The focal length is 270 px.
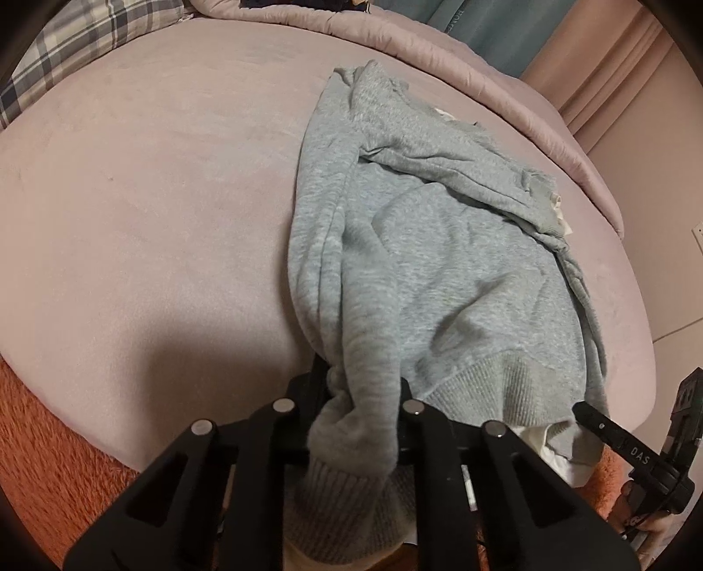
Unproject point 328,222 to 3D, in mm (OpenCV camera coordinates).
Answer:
(-13, -37, 149)

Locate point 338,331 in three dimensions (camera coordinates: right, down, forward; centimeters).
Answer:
(-0.6, 1.7, 10.8)

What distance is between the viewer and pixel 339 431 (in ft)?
0.217

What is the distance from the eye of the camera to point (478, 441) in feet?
0.216

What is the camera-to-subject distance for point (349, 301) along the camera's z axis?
0.368ft

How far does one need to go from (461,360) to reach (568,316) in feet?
0.644

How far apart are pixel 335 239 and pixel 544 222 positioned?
0.873 feet

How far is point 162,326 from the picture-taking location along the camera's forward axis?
10.3 centimetres

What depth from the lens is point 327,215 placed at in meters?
0.151

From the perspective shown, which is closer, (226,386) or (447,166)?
(226,386)

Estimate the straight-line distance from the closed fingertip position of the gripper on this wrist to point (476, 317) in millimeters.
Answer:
78

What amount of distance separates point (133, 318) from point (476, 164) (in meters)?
0.313

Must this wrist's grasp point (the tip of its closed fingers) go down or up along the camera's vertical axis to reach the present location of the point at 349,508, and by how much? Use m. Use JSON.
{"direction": "down", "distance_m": 0.028}

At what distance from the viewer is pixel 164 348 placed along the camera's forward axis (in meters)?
0.099

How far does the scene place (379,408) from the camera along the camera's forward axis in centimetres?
7.0

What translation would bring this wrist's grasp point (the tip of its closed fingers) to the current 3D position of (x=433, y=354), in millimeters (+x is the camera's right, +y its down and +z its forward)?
(47, 3, 15)

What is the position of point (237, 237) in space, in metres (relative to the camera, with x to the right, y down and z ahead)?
(-0.063, -0.027, 0.136)

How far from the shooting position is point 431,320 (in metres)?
0.158

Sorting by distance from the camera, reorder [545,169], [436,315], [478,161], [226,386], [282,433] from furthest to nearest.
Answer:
[545,169], [478,161], [436,315], [226,386], [282,433]

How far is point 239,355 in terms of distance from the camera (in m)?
0.111

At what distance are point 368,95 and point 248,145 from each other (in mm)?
150

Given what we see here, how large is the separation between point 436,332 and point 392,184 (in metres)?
0.122

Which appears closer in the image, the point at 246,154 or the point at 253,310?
the point at 253,310

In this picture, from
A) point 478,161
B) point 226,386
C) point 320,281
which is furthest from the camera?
point 478,161

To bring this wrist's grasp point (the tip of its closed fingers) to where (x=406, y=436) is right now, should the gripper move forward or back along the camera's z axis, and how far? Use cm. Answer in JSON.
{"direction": "back", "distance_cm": 6.1}

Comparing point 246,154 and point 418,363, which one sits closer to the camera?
point 418,363

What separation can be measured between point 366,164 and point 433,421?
19.5 cm
